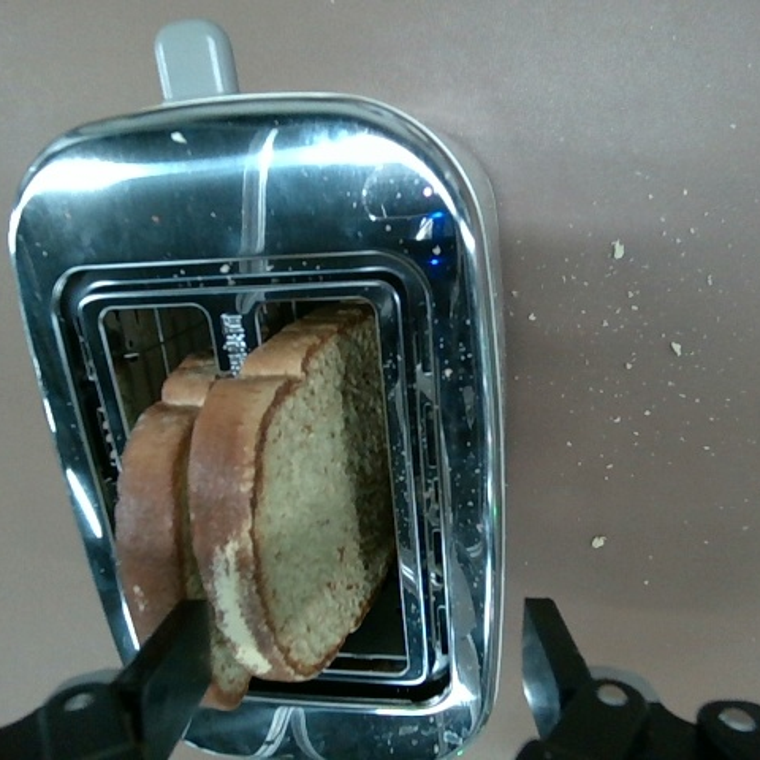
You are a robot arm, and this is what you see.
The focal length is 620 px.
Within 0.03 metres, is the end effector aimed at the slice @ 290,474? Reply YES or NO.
NO.
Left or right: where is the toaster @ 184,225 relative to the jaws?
Left, no doubt.
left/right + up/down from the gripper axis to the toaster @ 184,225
To line the gripper up with the toaster @ 184,225 in its own frame, it should move 0.053 metres left and 0.107 metres up.
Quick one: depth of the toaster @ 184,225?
The camera is 0.174 metres from the toaster @ 184,225.
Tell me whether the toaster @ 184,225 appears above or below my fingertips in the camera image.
In the camera image, the toaster @ 184,225 is above the fingertips.
